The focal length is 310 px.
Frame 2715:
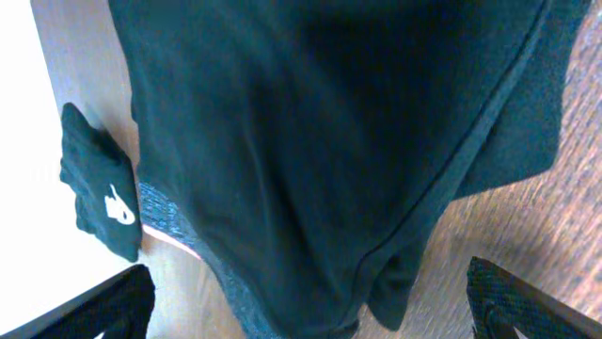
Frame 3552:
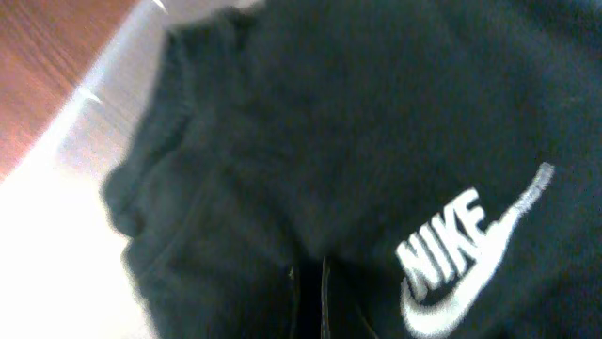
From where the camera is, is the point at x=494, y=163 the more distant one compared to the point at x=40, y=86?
Nope
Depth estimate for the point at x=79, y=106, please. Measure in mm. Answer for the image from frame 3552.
291 millimeters
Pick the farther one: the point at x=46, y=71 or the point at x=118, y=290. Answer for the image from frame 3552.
The point at x=46, y=71
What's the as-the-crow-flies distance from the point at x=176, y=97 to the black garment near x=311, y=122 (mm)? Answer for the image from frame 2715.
93 millimeters
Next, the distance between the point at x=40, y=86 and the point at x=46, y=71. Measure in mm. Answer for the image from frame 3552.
15 millimeters
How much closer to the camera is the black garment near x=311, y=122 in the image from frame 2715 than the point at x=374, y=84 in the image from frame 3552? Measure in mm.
53 millimeters
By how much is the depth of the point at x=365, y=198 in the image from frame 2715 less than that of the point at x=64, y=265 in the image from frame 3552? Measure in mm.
167 millimeters
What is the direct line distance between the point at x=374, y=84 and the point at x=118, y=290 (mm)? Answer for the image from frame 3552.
262 millimeters
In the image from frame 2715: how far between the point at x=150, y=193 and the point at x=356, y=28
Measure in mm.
180 millimeters
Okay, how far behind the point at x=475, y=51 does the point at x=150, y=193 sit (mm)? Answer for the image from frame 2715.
138 millimeters
